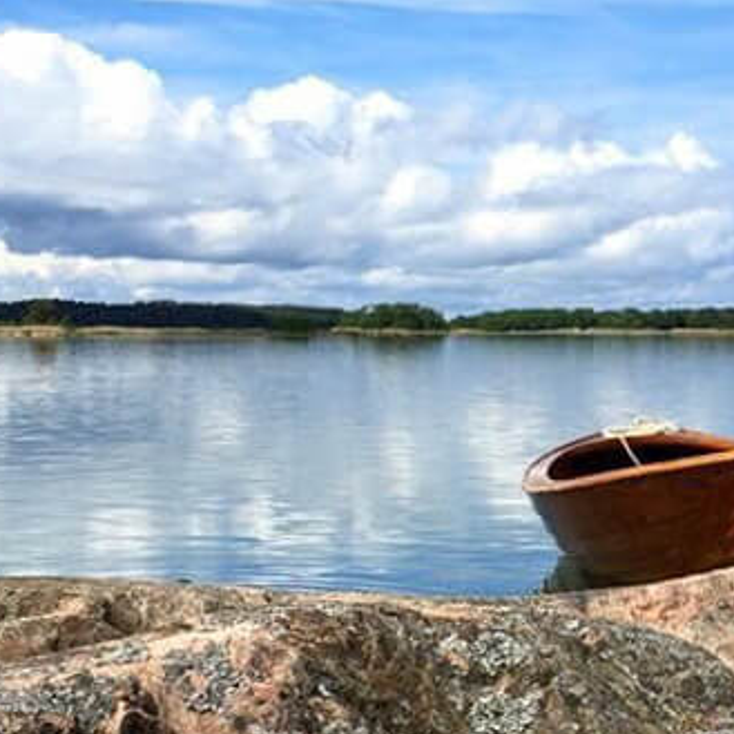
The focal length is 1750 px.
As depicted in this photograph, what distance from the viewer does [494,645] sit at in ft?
15.1

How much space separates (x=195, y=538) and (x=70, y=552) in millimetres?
2353

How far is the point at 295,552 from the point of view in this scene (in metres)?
28.2

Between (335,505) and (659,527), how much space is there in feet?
47.8

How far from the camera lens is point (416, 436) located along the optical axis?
54.9 metres

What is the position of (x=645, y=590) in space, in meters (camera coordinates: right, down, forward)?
(1.37, 1.10, 8.51)

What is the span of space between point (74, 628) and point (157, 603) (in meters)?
0.51

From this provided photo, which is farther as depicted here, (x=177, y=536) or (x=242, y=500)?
(x=242, y=500)

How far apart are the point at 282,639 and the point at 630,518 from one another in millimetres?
17401

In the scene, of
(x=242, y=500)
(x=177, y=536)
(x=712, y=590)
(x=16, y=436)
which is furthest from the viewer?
(x=16, y=436)

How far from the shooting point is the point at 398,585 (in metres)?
25.0

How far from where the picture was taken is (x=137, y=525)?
32.0 metres

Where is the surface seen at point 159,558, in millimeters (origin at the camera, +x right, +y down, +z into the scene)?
(-3261, 3028, 27709)

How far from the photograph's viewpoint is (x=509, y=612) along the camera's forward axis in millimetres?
5040

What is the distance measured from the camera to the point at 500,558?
27.7 meters

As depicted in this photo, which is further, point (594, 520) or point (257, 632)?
point (594, 520)

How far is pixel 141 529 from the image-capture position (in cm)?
3132

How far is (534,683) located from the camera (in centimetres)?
451

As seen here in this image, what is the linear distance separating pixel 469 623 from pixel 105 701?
111 cm

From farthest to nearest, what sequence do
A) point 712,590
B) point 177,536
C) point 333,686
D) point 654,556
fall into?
point 177,536
point 654,556
point 712,590
point 333,686

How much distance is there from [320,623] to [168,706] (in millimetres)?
549

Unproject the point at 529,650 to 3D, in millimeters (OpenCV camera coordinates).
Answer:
(434, 758, 4628)

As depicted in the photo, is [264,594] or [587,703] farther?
[264,594]
